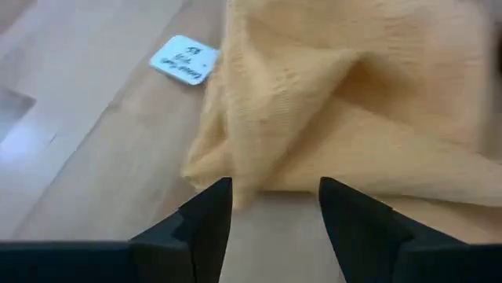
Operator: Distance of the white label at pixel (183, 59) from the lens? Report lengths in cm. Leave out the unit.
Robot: 19
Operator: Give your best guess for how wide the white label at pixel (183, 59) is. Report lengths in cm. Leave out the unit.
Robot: 4
